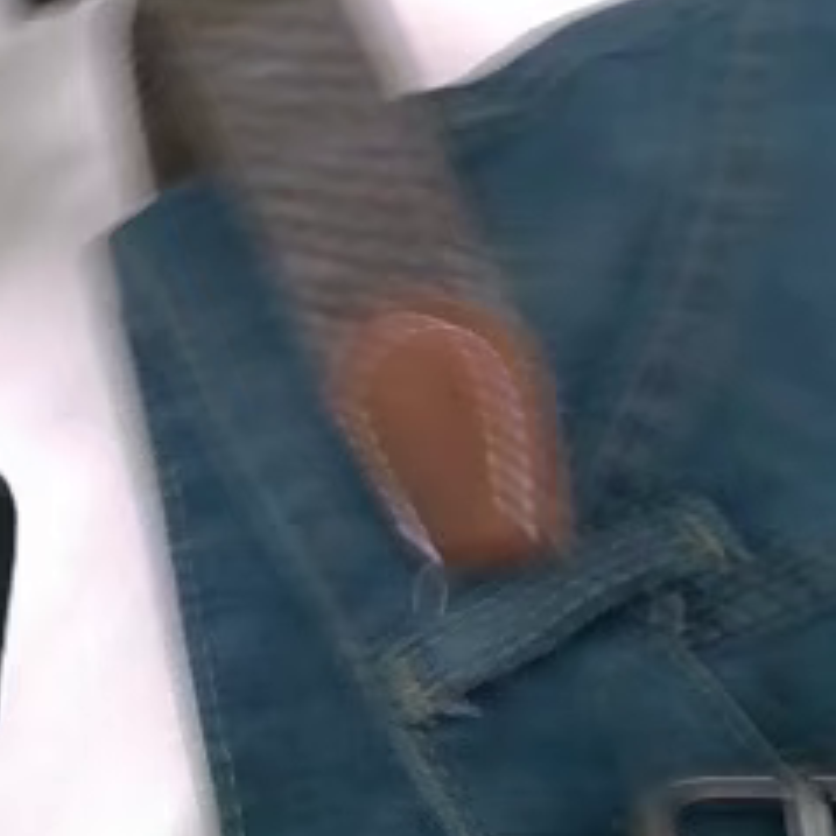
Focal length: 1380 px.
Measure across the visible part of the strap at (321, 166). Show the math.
True span: about 3.3 cm
Edge pixels: (241, 205), (421, 119)
Apparent span = sqrt((421 - 241)^2 + (205 - 119)^2) = 199 px
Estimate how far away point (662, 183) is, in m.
0.260
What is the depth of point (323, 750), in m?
0.199
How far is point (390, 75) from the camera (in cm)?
22.8
